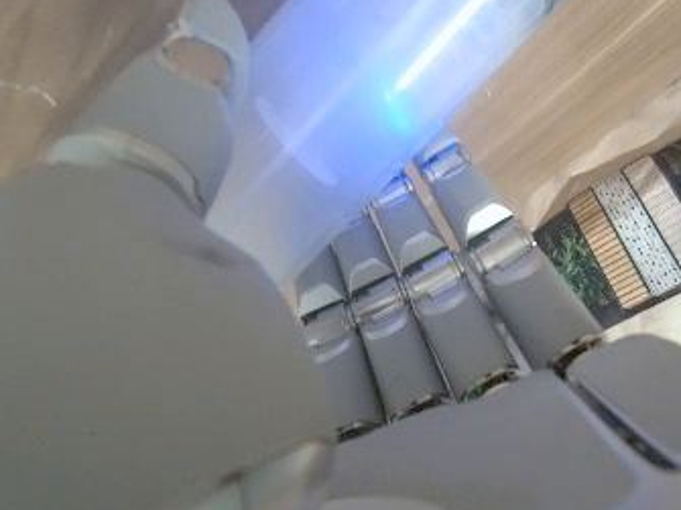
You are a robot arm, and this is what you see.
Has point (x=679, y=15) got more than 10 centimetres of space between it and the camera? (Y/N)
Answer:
Y
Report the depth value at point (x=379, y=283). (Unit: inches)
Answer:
The depth is 4.7 inches.
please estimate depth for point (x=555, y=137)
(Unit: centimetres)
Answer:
Approximately 38.2 centimetres.
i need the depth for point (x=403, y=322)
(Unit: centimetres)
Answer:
About 11.2 centimetres.
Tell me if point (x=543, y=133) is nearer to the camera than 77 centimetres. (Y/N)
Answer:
Y
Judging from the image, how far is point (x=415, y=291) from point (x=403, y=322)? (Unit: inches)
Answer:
They're about 0.3 inches apart.
